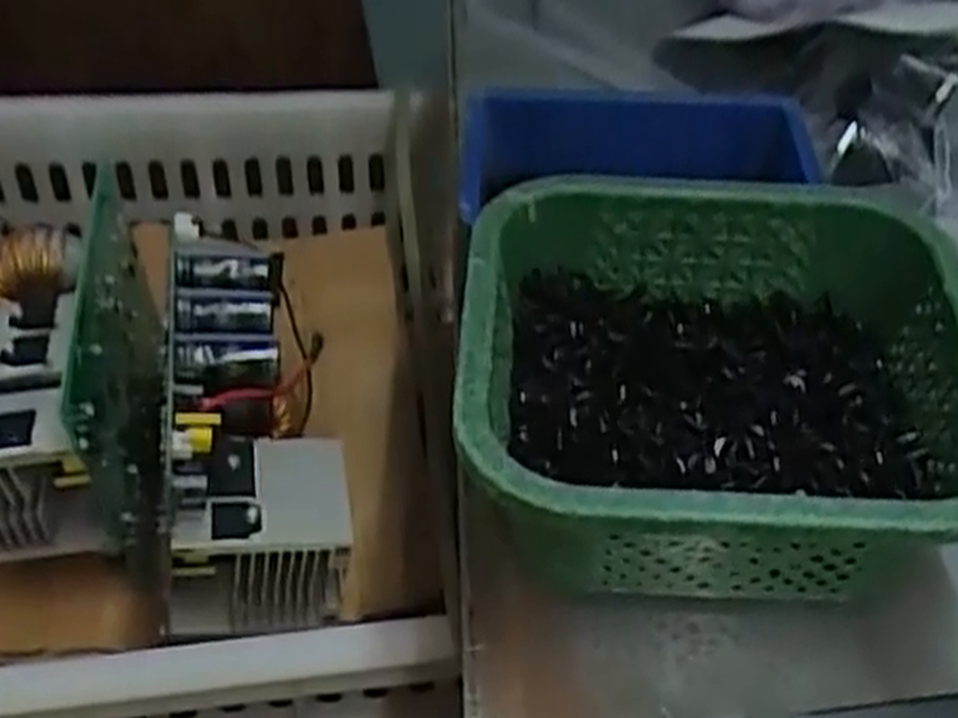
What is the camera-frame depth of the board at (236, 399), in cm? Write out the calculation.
Edges: (257, 247), (257, 634)
Actual size across the view ~ 17.3 cm
Apparent size = 634 - 247 = 387 px
Focal length ~ 1070 px
Depth = focal length * actual size / apparent size = 1070 * 17.3 / 387 = 47.8 cm
